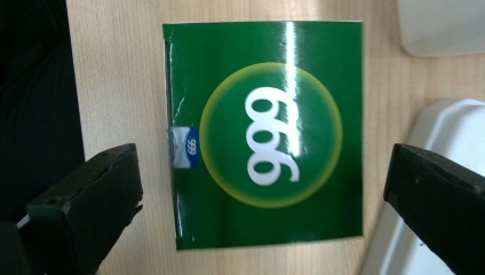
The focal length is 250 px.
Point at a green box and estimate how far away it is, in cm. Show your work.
Pixel: (264, 77)
Edge pixels: (262, 22), (273, 243)
Apparent size = √((273 - 262)² + (243 - 22)²) = 221 px
Actual size ≈ 8.3 cm
Depth = focal length · actual size / apparent size = 250 · 8.3 / 221 = 9.4 cm
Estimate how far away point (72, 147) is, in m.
0.240
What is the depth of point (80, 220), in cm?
6.0
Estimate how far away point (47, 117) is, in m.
0.238
